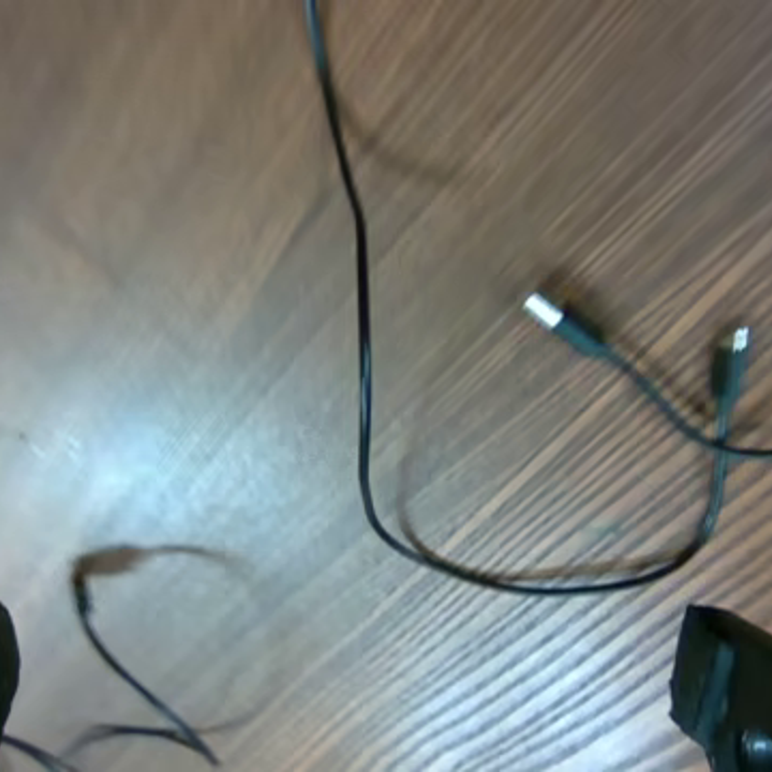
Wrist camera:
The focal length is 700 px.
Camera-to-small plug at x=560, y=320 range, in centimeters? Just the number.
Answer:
23.6
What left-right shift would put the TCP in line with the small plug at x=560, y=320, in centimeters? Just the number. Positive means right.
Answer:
6.9
